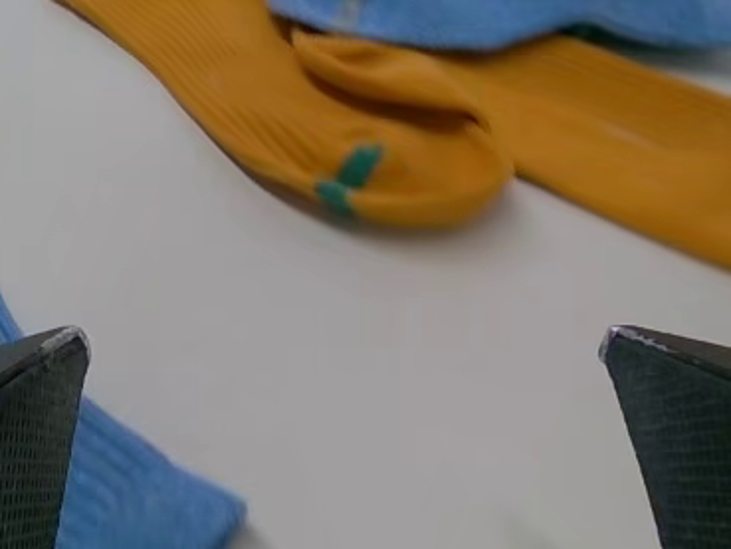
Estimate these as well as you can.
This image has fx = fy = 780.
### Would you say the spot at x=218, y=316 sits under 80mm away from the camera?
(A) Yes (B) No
(B)

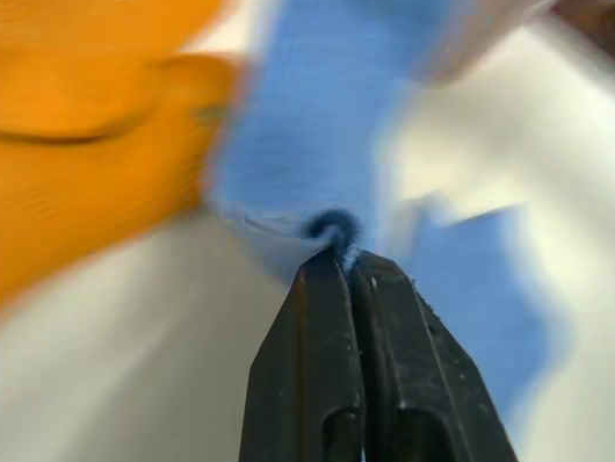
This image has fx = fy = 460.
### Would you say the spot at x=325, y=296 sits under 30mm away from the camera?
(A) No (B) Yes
(A)

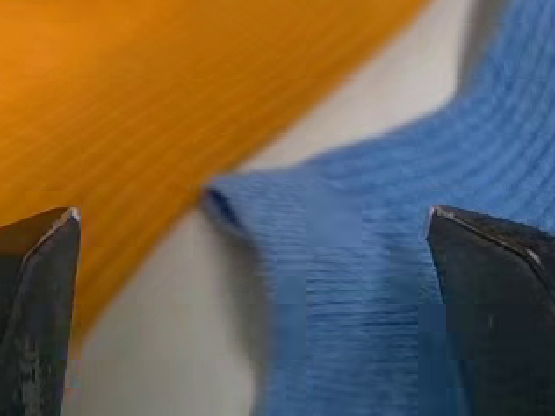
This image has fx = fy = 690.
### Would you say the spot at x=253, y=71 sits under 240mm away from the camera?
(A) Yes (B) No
(A)

